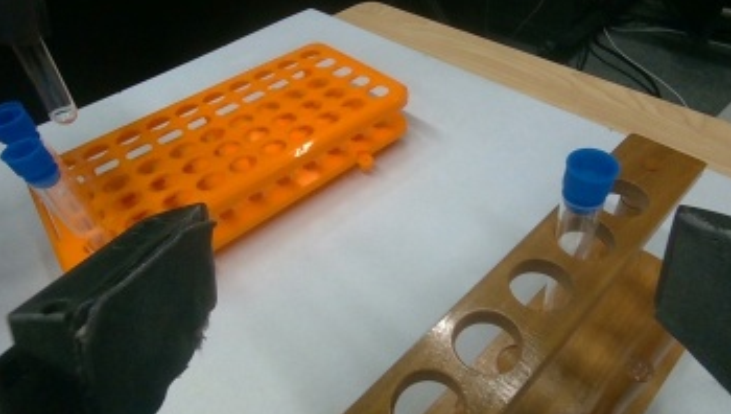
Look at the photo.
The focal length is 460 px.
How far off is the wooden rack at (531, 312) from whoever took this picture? about 0.155 metres
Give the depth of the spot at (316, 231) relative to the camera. about 0.309 metres
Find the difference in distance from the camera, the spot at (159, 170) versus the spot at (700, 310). about 0.223 metres
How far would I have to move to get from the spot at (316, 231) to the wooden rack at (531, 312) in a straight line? about 0.180 metres
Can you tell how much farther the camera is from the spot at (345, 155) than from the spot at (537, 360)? about 0.188 metres
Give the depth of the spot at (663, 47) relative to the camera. about 1.596 metres
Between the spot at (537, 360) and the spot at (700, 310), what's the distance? about 0.076 metres
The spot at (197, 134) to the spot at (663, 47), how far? about 1.842 metres
